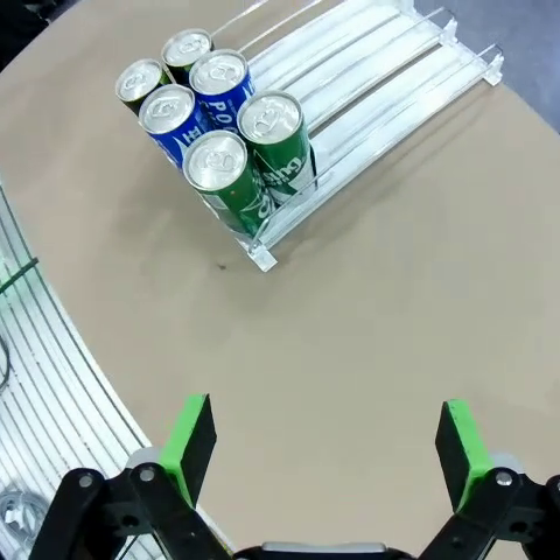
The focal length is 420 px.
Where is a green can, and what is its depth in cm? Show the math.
Position in the image: (271, 123)
Opposite edges: (255, 154), (307, 134)
Size in the image = sqrt((307 - 255)**2 + (154 - 134)**2) = 56 px
True size ~ 4.5 cm
Depth = focal length * true size / size in the image = 420 * 4.5 / 56 = 33.8 cm
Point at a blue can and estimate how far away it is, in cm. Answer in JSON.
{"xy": [219, 75], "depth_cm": 32.2}
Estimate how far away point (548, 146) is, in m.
0.434
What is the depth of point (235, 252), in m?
0.443
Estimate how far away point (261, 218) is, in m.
0.393
